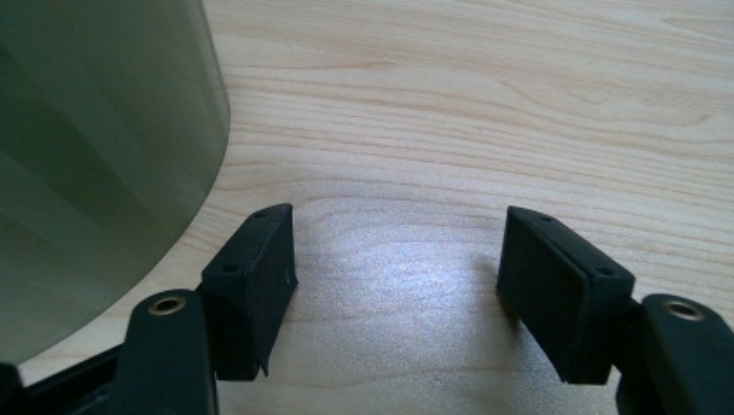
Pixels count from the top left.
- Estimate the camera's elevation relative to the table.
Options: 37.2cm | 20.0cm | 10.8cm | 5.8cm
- 10.8cm
